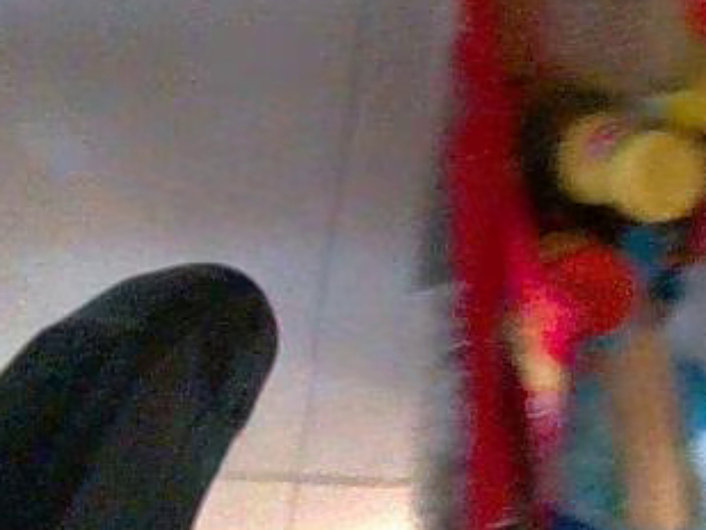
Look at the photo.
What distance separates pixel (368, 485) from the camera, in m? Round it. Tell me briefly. From the lens, pixel (368, 485) is about 0.70 m away.
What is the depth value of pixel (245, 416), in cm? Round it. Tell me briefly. Relative to the camera, pixel (245, 416) sits at a depth of 10 cm.
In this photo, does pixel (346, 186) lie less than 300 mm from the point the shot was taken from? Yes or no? No.
